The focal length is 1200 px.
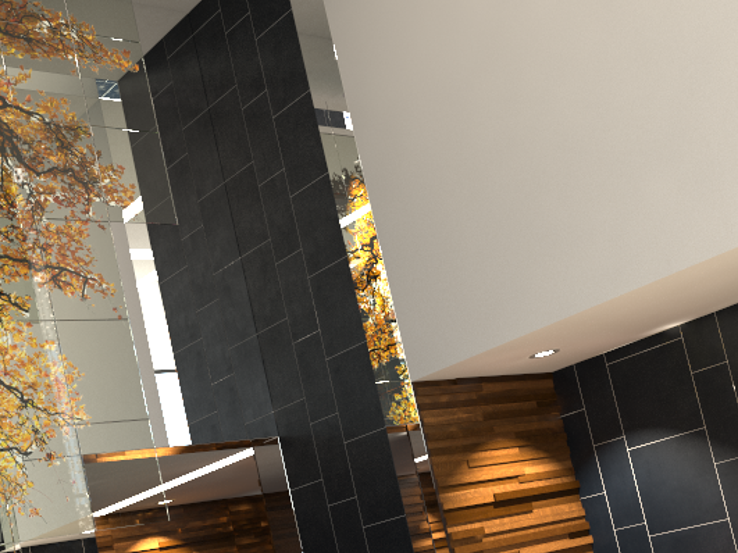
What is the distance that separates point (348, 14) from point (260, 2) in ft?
2.97

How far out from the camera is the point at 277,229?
8.18 meters

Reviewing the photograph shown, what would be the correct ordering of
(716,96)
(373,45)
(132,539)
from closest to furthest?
(716,96) < (373,45) < (132,539)

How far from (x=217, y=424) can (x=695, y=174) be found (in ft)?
11.6

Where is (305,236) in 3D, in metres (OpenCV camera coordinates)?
(-0.42, -0.25, 7.96)

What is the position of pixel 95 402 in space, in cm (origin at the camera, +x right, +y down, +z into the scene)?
(-144, 66, 626)

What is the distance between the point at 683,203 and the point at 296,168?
9.66ft

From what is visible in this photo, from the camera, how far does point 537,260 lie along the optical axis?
652 cm

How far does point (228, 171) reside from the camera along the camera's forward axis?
8.59 meters

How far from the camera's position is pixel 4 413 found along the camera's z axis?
5.91 m

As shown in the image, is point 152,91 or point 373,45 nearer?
point 373,45

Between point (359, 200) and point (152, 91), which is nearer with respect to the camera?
point (359, 200)

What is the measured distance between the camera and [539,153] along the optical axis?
6.53m

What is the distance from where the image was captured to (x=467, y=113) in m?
6.92

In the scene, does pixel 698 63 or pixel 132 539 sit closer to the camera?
pixel 698 63

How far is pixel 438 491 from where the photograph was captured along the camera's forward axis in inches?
277

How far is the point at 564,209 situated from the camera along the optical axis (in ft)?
21.0

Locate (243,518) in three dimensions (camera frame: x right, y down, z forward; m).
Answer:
(-1.20, 2.31, 11.26)

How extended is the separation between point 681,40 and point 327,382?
3102 mm

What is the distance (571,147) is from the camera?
6.37 metres

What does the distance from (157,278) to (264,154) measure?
1120 mm

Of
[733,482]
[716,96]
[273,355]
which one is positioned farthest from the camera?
[273,355]

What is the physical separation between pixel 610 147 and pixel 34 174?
3.02 meters
